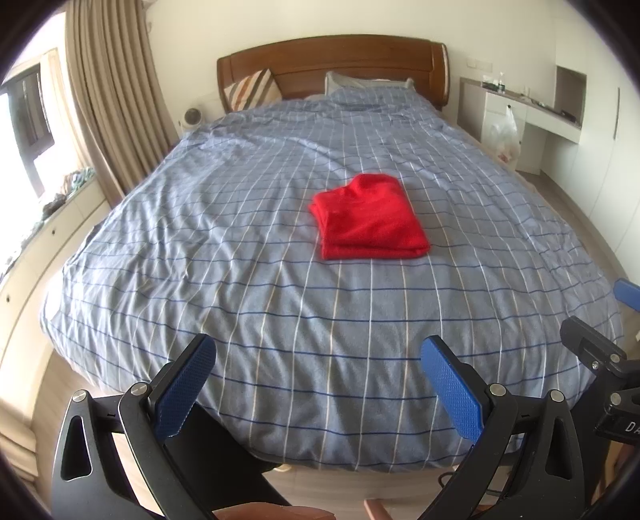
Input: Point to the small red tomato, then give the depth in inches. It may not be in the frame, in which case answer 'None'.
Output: None
Input: How far are the spot at pixel (333, 409) and the spot at pixel (149, 275) from each other? Round it. Use a full sentence.
Output: The direct distance between the spot at pixel (333, 409) and the spot at pixel (149, 275) works out to 17 in.
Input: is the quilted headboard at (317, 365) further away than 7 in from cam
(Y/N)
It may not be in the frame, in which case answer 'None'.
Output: None
Input: Tell me how far into the scene the red garment sits, measured from the camera. Round it. Use a full sentence. It may not be in the frame, in which case answer 'None'.
Output: Along the camera's viewing axis, the red garment is 16 in out.
Input: Now find how far the wooden headboard at (332, 60) is from the spot at pixel (391, 245). Round it. Use a full sentence. It may not be in the frame, in which case answer 'None'.
Output: In the real scene, the spot at pixel (391, 245) and the wooden headboard at (332, 60) are separated by 68 in, point to point.
Input: I'd like the distance from the camera to the spot at pixel (326, 225). Round it. Use a full sentence.
Output: From the look of it, the spot at pixel (326, 225) is 16 in from the camera.
